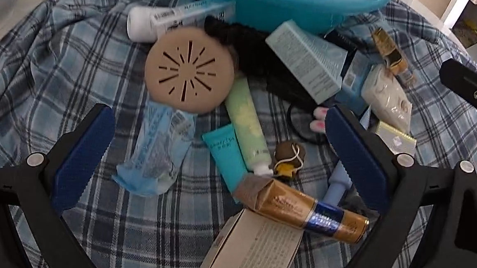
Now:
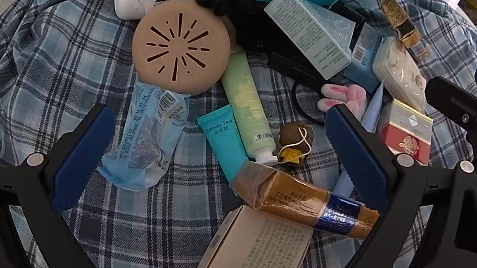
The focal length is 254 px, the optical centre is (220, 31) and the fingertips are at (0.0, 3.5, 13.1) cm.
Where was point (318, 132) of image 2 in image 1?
[309, 150]
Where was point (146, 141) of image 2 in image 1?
[159, 154]
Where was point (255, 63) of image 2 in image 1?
[255, 88]
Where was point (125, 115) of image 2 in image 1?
[137, 130]
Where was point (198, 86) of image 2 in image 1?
[204, 106]
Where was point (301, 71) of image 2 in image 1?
[296, 95]
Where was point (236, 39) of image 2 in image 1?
[239, 65]
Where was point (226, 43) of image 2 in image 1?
[230, 70]
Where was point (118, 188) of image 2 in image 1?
[130, 195]
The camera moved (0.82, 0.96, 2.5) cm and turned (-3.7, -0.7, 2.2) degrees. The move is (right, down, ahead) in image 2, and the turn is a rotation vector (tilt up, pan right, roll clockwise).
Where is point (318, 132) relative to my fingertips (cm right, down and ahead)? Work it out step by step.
In image 1: (309, 150)
Lens distortion: too large to triangulate
Depth ≈ 18.9 cm
Right of the camera ≈ 8.2 cm
Down from the camera ≈ 8.4 cm
Offset = (right, down, depth) - fingertips = (8.2, 8.4, 18.9) - (0.0, 3.5, 13.1) = (8.2, 4.9, 5.8) cm
Would the fingertips close on that exact spot? no
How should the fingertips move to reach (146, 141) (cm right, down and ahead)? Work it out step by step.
In image 1: (159, 154)
Lens distortion: large, but it has little effect on this depth
Corrected for the turn = (159, 154) rotated by (3.7, 0.7, -2.2) degrees = (168, 136)
Disparity in x = 168 - 146 = 22 px
Pixels from centre = 168 - 220 = -52 px
Depth = (focal length * move right - pixels from centre * move ahead) / disparity = (254 * 0.82 - (-52) * 2.5) / 22 = (208.28 - (-130)) / 22 = 338.28 / 22 = 15.4 cm
Right of the camera ≈ -4.9 cm
Down from the camera ≈ 7.3 cm
Offset = (right, down, depth) - fingertips = (-4.9, 7.3, 15.4) - (0.0, 3.5, 13.1) = (-4.9, 3.8, 2.3) cm
Would the fingertips close on that exact spot? no
